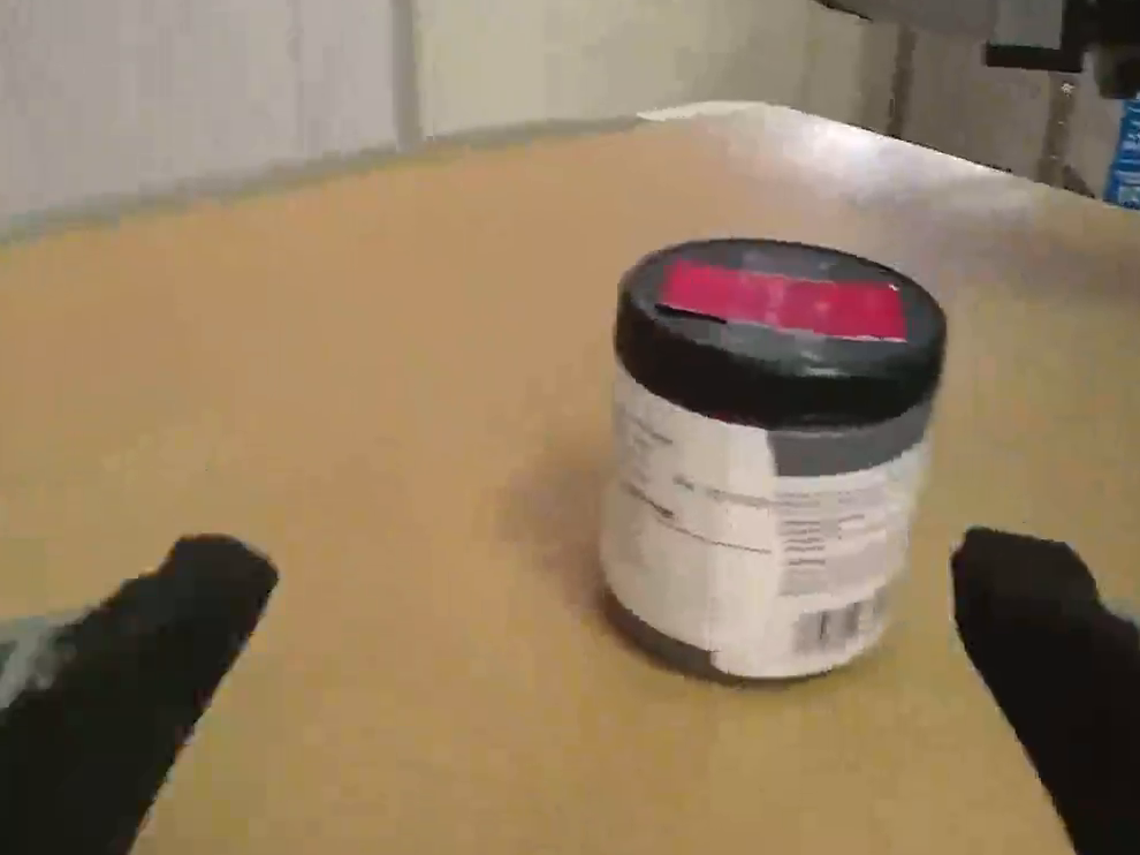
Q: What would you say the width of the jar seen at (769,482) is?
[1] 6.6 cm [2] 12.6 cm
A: 1
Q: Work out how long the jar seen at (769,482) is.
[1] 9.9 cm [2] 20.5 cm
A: 1
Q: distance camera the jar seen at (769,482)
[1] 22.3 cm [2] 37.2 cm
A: 1
